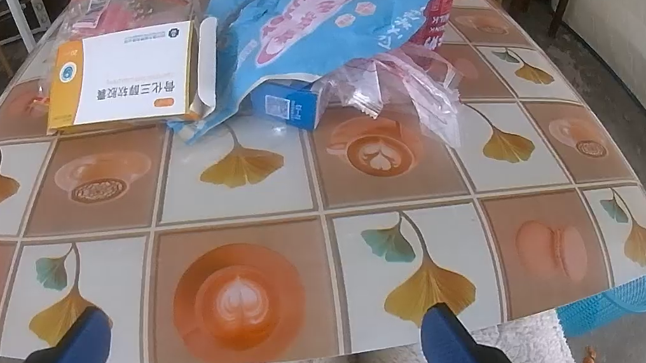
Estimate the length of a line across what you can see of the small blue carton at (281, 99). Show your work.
Actual size ≈ 4.9 cm
Edge pixels: (252, 91), (322, 112)
Apparent size = √((322 − 252)² + (112 − 91)²) = 73 px
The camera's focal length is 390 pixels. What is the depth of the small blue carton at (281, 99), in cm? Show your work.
Distance from the camera = focal length × actual size ÷ apparent size = 390 × 4.9 ÷ 73 = 26.2 cm
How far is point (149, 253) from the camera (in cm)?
21.3
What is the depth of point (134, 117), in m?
0.250
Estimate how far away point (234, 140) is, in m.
0.268
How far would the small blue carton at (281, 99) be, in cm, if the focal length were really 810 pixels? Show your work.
Distance from the camera = focal length × actual size ÷ apparent size = 810 × 4.9 ÷ 73 = 54.4 cm
